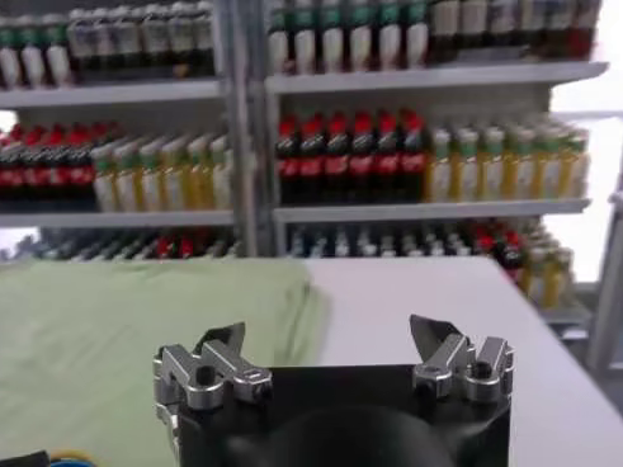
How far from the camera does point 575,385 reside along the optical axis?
1.197ft

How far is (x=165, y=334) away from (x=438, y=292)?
0.31 metres

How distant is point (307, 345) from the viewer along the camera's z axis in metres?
0.42

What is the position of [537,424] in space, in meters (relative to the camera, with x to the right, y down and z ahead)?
(0.183, 0.154, 0.332)

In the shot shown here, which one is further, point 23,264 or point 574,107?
point 574,107

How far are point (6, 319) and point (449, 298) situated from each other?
1.682 feet

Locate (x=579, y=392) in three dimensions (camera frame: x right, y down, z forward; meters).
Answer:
(0.234, 0.139, 0.358)

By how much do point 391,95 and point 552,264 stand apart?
0.53 metres

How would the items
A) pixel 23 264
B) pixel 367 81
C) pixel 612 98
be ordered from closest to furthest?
1. pixel 23 264
2. pixel 367 81
3. pixel 612 98

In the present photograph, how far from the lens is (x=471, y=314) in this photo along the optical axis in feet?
1.51

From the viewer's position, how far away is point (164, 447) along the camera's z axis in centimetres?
32.6

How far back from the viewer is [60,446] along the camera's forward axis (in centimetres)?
33.2

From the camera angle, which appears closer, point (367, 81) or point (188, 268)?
point (188, 268)

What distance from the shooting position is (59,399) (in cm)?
37.4

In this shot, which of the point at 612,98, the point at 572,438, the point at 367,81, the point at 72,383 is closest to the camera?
the point at 572,438

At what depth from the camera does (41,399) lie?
1.230ft

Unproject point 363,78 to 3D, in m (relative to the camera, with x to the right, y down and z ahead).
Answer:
(0.103, -0.305, 0.828)

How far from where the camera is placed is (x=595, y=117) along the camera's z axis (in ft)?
4.26

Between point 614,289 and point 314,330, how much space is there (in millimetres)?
770

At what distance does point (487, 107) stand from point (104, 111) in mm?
941

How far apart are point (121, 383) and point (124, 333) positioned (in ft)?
0.25

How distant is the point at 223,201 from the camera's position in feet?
3.23

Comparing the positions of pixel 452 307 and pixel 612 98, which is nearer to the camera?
pixel 452 307
